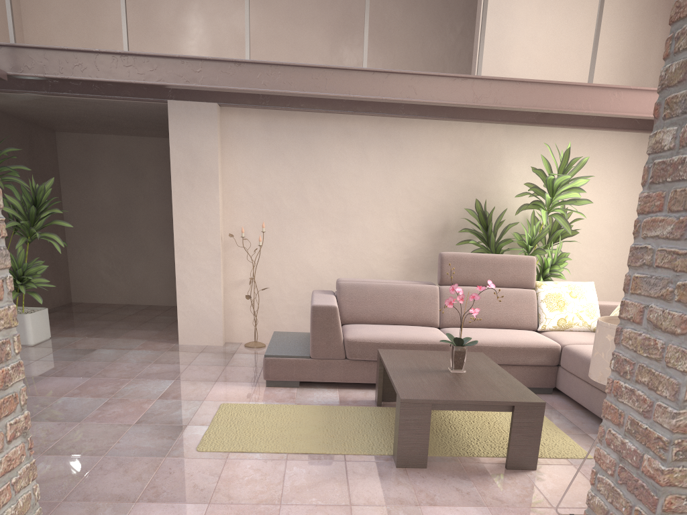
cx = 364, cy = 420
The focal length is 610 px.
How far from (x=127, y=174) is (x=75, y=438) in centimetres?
554

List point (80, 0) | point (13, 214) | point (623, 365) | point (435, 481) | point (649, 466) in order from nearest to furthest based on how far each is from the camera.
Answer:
point (649, 466) → point (623, 365) → point (435, 481) → point (13, 214) → point (80, 0)

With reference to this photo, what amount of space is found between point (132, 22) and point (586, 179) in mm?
5083

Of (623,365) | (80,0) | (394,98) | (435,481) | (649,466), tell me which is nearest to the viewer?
(649,466)

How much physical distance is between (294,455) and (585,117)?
14.3ft

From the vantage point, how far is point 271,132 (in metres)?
5.27

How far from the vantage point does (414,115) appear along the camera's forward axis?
5.29 metres

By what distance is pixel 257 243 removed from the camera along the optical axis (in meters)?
5.54

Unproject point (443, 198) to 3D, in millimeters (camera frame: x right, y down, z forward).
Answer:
(719, -2017, 5530)

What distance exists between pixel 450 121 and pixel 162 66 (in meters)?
2.40

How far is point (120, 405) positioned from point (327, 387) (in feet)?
4.57

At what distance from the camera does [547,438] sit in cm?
346

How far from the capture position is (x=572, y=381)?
13.6 ft

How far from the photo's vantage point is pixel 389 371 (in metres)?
3.38

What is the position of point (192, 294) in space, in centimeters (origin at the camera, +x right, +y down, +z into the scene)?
(-154, -112, 546)

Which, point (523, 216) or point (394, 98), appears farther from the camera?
point (523, 216)

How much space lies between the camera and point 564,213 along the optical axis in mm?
5177

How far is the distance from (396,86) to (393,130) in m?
0.74

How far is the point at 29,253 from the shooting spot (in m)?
6.70

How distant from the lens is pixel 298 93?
14.9 feet

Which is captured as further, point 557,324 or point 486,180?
point 486,180

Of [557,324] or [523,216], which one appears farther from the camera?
[523,216]

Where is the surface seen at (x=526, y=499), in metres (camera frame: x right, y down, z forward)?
(0.72, 0.35, 2.67)
